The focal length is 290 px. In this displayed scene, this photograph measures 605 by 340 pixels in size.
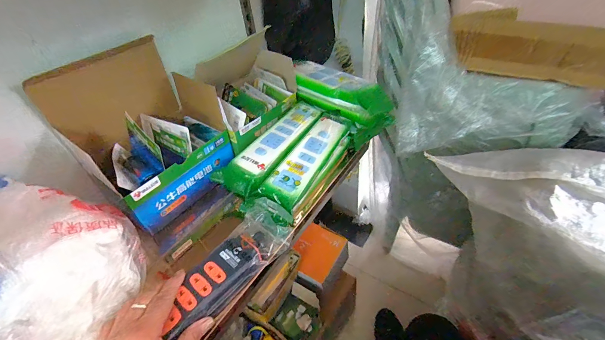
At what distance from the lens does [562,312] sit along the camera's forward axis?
39.5 centimetres

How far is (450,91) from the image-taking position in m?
0.577

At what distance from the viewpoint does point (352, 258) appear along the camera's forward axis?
1159 millimetres

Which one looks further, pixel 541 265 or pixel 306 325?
pixel 306 325

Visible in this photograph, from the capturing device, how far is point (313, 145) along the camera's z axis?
0.469 meters

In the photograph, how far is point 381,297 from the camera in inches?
43.07

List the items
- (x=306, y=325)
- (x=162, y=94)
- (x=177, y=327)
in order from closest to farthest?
(x=177, y=327)
(x=162, y=94)
(x=306, y=325)

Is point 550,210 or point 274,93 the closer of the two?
point 550,210

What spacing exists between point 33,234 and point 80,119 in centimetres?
20.5

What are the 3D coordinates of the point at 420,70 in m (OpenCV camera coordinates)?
(0.228, -0.194, 0.558)

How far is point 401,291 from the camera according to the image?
1.074m

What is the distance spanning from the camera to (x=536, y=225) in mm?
398

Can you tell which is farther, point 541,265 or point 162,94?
point 162,94

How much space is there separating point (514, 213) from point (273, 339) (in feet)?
2.092

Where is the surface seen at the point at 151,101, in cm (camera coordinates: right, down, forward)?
(-24.9, -11.4, 47.4)

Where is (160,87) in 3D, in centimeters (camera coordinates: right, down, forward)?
(-23.5, -13.6, 47.6)

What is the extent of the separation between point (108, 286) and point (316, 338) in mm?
642

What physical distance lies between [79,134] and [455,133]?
66.4 cm

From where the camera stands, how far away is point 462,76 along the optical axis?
0.563 m

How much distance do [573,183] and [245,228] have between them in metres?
0.495

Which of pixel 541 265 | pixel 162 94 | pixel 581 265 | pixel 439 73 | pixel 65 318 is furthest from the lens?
pixel 439 73

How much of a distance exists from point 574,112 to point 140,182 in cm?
75.7

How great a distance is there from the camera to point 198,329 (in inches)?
12.43
